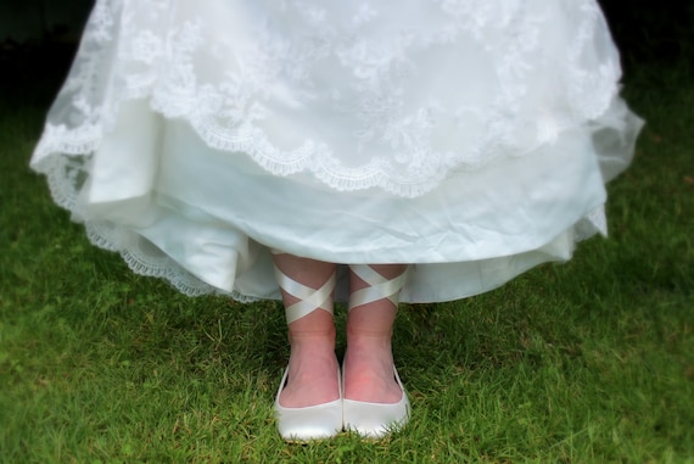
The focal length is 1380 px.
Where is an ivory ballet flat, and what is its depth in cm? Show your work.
Location: (308, 418)
Endpoints: (275, 418), (341, 418)
Size in the image = 341 - 275 = 66 px
Physical size: about 8.3 cm
Distance = focal length * physical size / size in the image = 1380 * 8.3 / 66 = 173.5 cm
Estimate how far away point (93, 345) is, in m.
1.983
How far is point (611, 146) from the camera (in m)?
1.873
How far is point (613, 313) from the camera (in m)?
2.063
